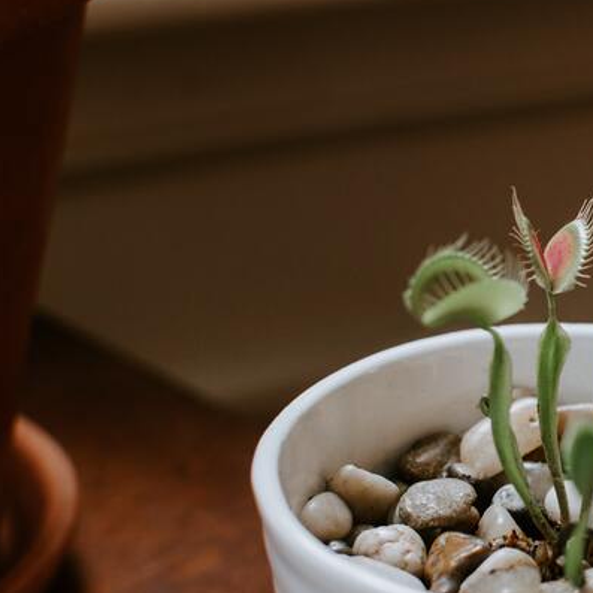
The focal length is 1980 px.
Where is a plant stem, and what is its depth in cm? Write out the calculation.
Position in the image: (548, 396)
Edges: (548, 292), (563, 519)
Size in the image = sqrt((563 - 548)**2 + (519 - 292)**2) = 227 px
True size ~ 4.1 cm
Depth = focal length * true size / size in the image = 1980 * 4.1 / 227 = 35.8 cm
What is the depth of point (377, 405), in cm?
38.5
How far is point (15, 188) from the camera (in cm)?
41.4
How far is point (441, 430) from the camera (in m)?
0.399
